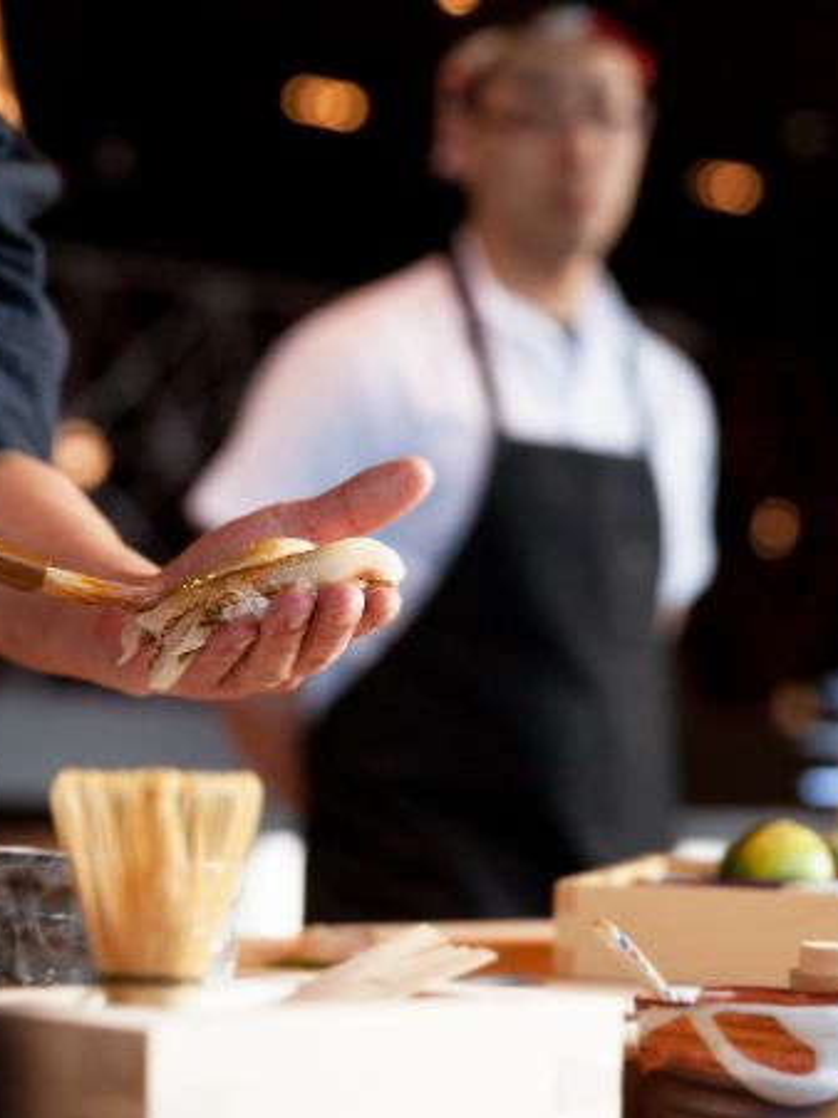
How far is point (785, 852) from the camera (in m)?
1.556
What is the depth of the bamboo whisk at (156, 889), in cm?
85.0
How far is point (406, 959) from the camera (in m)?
0.921
